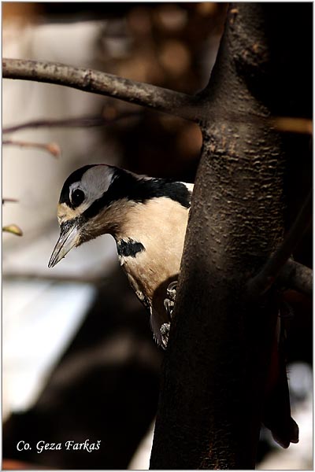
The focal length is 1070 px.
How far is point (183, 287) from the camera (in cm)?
49.8
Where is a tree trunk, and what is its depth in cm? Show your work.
Position in the image: (229, 257)
Edge pixels: (204, 465), (257, 5)
Size in pixels = √((257 - 204)² + (465 - 5)²) = 463 px
Real size ≈ 20.8 cm
Distance = focal length · real size / size in pixels = 1070 · 20.8 / 463 = 48.1 cm
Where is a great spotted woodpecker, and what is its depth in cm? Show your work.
Position in the image: (148, 252)
Edge pixels: (79, 169), (297, 440)
Size in pixels = √((297 - 79)² + (440 - 169)²) = 348 px
Real size ≈ 20.3 cm
Distance = focal length · real size / size in pixels = 1070 · 20.3 / 348 = 62.4 cm
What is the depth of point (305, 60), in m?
0.45
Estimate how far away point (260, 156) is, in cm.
46.5
